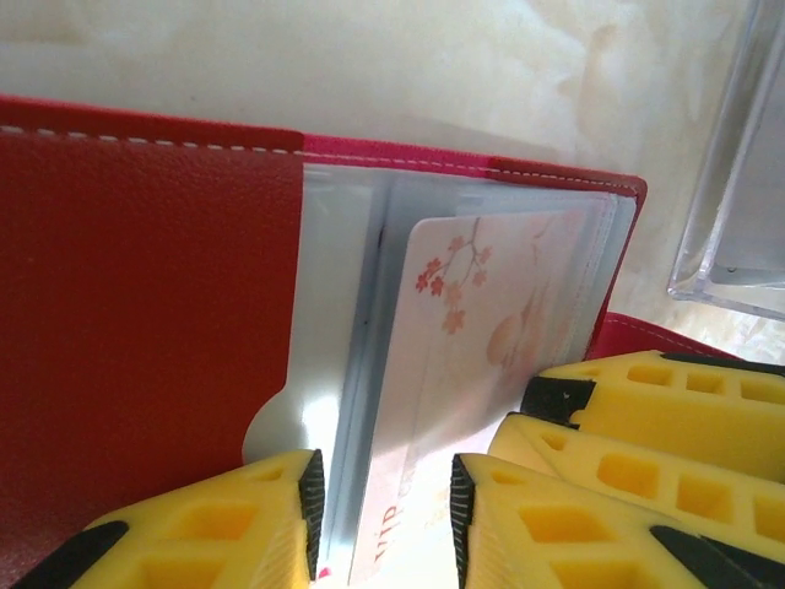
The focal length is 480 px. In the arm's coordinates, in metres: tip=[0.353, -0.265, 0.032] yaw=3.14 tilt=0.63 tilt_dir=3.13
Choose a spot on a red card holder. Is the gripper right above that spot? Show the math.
Red card holder: pixel (151, 232)
Where the gripper would land: (372, 457)
Gap right in the image ≈ -0.031 m
Gap up in the image ≈ 0.053 m
Image right, in the arm's axes = (cos(yaw), sin(yaw)) = (cos(3.14), sin(3.14)) = (-1.000, 0.002)
Image up, in the arm's axes = (-sin(yaw), cos(yaw)) = (-0.002, -1.000)
Move = gap right · image right + gap up · image up = -0.031 · (-1.000, 0.002) + 0.053 · (-0.002, -1.000) = (0.031, -0.053) m
Target = tip + move = (0.353, -0.265) + (0.031, -0.053) = (0.384, -0.318) m
Length of the move = √(0.031² + (-0.053)²) = 0.061 m
Lined up (within 0.02 m)? 0.061 ≥ 0.02, so no
